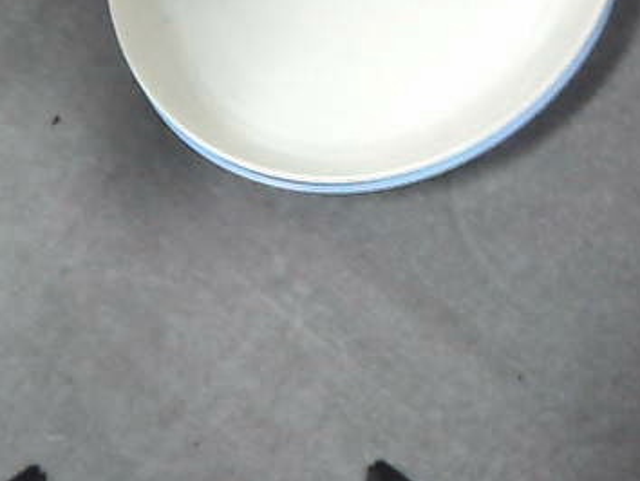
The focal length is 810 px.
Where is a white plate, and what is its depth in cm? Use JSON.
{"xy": [342, 28], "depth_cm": 34.2}
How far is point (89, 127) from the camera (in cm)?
38.0
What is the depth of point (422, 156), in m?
0.310
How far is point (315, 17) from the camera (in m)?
0.347
